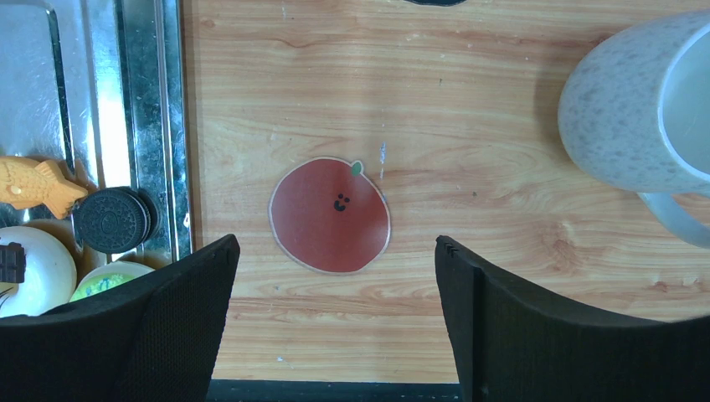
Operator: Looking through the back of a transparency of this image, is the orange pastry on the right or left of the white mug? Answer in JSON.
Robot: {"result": "right"}
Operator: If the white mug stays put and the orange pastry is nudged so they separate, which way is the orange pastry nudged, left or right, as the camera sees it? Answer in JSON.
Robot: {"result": "left"}
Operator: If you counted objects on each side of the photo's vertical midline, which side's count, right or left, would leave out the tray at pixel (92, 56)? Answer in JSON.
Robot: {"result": "right"}
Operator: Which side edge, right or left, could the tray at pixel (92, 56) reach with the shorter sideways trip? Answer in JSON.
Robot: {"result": "left"}
